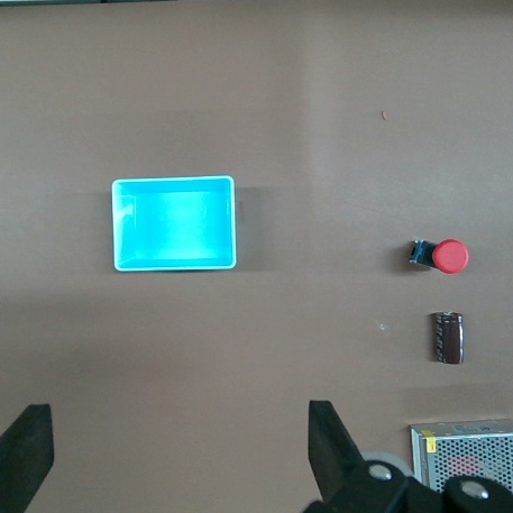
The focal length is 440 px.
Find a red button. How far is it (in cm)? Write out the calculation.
Pixel: (449, 254)
Edge pixels: (432, 256), (468, 256)
Span in pixels = 468 − 432 = 36 px
Real span ≈ 3.9 cm
Distance = focal length × real span ÷ span in pixels = 440 × 3.9 ÷ 36 = 47.7 cm
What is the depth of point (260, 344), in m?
0.575
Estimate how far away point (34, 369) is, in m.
0.594
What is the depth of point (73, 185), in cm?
58.6
